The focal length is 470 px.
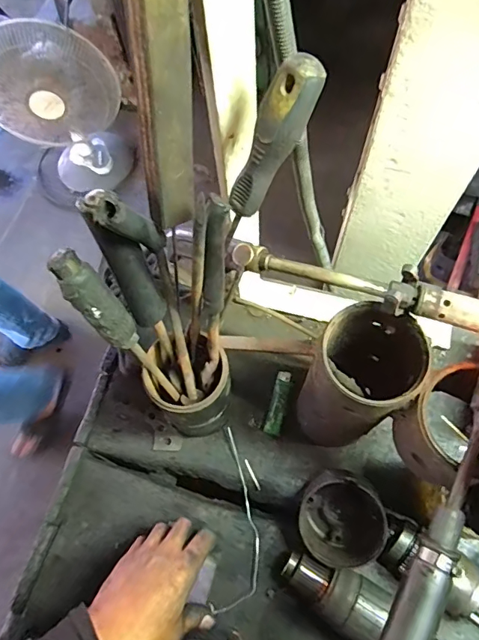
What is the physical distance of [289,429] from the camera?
0.579 meters

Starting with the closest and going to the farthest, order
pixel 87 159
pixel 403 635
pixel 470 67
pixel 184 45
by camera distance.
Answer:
pixel 184 45
pixel 403 635
pixel 470 67
pixel 87 159

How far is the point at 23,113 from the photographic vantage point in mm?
1531

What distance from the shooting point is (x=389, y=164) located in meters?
0.577

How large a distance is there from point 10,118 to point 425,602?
1.737 m

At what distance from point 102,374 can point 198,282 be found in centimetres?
32.7

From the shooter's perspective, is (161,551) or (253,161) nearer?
(253,161)

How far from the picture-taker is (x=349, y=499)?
54.2 centimetres

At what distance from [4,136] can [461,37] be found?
84.99 inches

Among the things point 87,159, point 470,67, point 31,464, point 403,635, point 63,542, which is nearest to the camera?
point 403,635

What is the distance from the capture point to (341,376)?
1.454 feet

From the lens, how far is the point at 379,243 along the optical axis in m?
0.733

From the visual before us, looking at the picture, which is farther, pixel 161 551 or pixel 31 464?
pixel 31 464

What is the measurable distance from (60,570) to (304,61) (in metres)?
0.563

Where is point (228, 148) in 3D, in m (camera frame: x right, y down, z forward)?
(-0.008, -0.130, 0.356)

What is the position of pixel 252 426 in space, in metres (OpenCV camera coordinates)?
(0.016, 0.132, 0.587)

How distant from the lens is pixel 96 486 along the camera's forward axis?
22.34 inches

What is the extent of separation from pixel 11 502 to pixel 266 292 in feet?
4.010

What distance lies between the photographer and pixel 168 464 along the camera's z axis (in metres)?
0.587

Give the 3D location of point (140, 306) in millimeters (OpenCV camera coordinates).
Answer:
(-80, -11, 378)

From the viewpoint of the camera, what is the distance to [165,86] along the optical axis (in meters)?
0.265

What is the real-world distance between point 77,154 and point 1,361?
0.839m

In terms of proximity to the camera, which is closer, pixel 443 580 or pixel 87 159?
pixel 443 580
